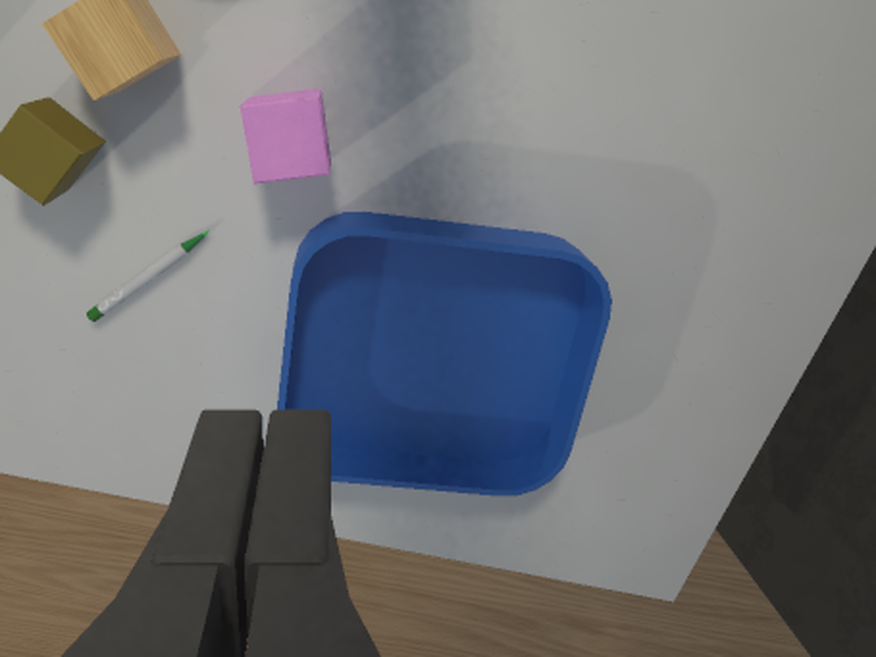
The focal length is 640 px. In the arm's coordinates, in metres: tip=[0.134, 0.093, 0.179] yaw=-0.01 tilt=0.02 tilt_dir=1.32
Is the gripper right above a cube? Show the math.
Cube: at (285, 135)
Where the gripper would land: (316, 141)
Offset right in the picture ≈ -0.016 m
Offset up in the picture ≈ 0.003 m
Picture right, in the arm's axes = (cos(yaw), sin(yaw)) = (cos(-0.01), sin(-0.01)) = (1.000, -0.010)
Picture up, in the arm's axes = (-sin(yaw), cos(yaw)) = (0.010, 1.000)
Move = offset right × picture right + offset up × picture up = -0.016 × (1.000, -0.010) + 0.003 × (0.010, 1.000) = (-0.016, 0.003) m
Goal = tip + move = (0.134, 0.093) + (-0.016, 0.003) = (0.118, 0.096) m
Length of the move = √((-0.016)² + 0.003²) = 0.016 m
Lined up (within 0.02 m)? 0.016 < 0.02, so yes
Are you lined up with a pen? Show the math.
Pen: at (143, 278)
Where the gripper would land: (316, 141)
Offset right in the picture ≈ -0.110 m
Offset up in the picture ≈ -0.095 m
Picture right, in the arm's axes = (cos(yaw), sin(yaw)) = (cos(-0.01), sin(-0.01)) = (1.000, -0.010)
Picture up, in the arm's axes = (-sin(yaw), cos(yaw)) = (0.010, 1.000)
Move = offset right × picture right + offset up × picture up = -0.110 × (1.000, -0.010) + (-0.095) × (0.010, 1.000) = (-0.111, -0.094) m
Goal = tip + move = (0.134, 0.093) + (-0.111, -0.094) = (0.023, -0.001) m
Length of the move = √((-0.111)² + (-0.094)²) = 0.145 m
Lined up (within 0.02 m)? 0.145 ≥ 0.02, so no
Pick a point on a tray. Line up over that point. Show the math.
Tray: at (443, 349)
Where the gripper would land: (316, 141)
Offset right in the picture ≈ 0.086 m
Offset up in the picture ≈ -0.147 m
Picture right, in the arm's axes = (cos(yaw), sin(yaw)) = (cos(-0.01), sin(-0.01)) = (1.000, -0.010)
Picture up, in the arm's axes = (-sin(yaw), cos(yaw)) = (0.010, 1.000)
Move = offset right × picture right + offset up × picture up = 0.086 × (1.000, -0.010) + (-0.147) × (0.010, 1.000) = (0.085, -0.148) m
Goal = tip + move = (0.134, 0.093) + (0.085, -0.148) = (0.219, -0.055) m
Length of the move = √(0.085² + (-0.148)²) = 0.171 m
Lined up before the move (within 0.02 m)? 0.171 ≥ 0.02, so no
